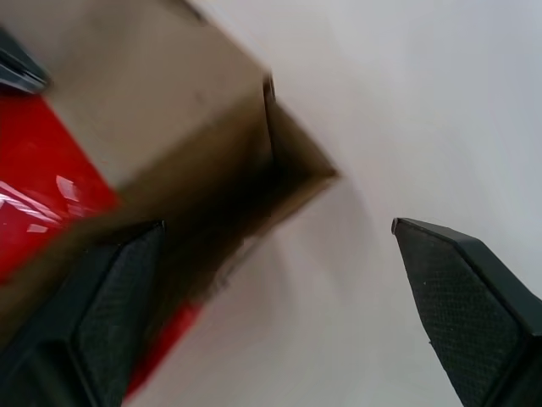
Q: depth from camera for point (134, 195)
Answer in inches.
A: 3.3 inches
Q: depth from camera for point (154, 232)
Answer in inches.
A: 3.7 inches
Q: depth from camera for point (149, 295)
Answer in inches.
A: 3.4 inches
Q: depth from camera for point (174, 91)
Answer in inches.
A: 3.4 inches
Q: depth from camera for point (114, 387)
Answer in inches.
A: 2.6 inches
Q: depth from camera for point (105, 325)
Answer in inches.
A: 2.5 inches
Q: How far is point (134, 195) located from point (114, 387)? Answer in inches.
A: 1.7 inches
Q: Is point (103, 98) more than 7 inches from where the picture was taken? True or false?
A: false
